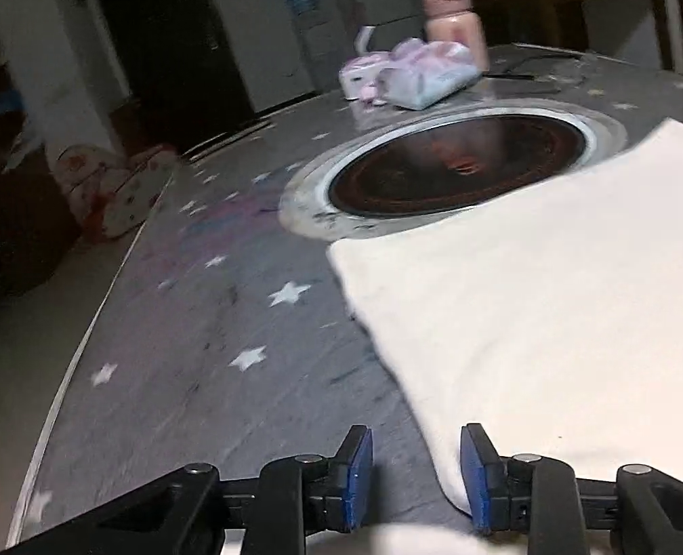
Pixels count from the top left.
Operator: What distance is point 152,82 from the camera at?
A: 166 inches B: 107 inches
Robot: A
Operator: What's the z-distance of point 309,133 from the camera?
A: 27 inches B: 17 inches
Robot: A
Operator: In three-dimensional space, how far apart are point 400,551 and point 679,402?
A: 14 inches B: 4 inches C: 8 inches D: 2 inches
Robot: B
Operator: Need the farther of point 85,90 and point 679,402 from the camera.
A: point 85,90 B: point 679,402
Robot: A
Operator: point 528,350 or point 253,97 nearer to camera
A: point 528,350 B: point 253,97
Robot: A
